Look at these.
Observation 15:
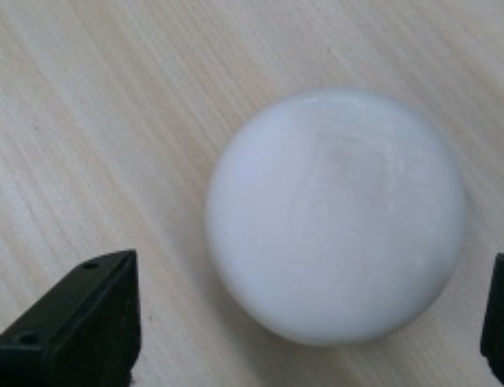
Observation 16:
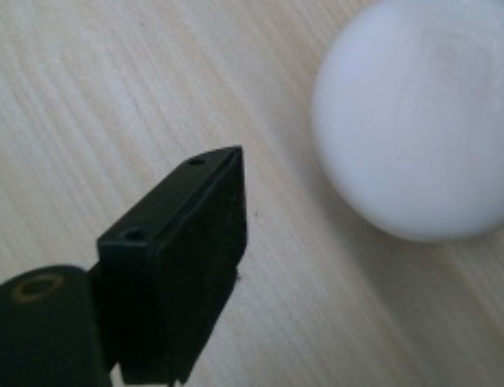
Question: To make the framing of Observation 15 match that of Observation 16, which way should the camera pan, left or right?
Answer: Left

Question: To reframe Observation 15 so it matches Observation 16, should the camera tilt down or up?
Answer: Down

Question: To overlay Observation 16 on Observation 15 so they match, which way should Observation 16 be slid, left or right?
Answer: Left

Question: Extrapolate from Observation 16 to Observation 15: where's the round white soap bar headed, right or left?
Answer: Left

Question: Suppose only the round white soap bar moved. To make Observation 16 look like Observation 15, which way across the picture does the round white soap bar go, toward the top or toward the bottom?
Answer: Toward the bottom

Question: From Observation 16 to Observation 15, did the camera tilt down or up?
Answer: Up

